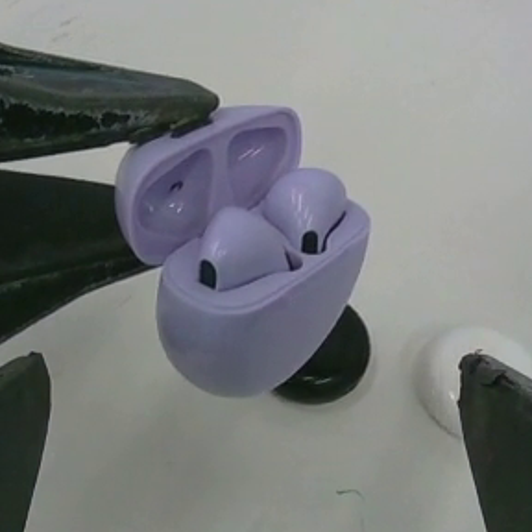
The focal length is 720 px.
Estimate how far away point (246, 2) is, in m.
0.438
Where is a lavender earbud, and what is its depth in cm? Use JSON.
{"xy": [305, 202], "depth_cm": 13.2}
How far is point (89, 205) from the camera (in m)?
0.134
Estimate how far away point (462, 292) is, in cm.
32.7
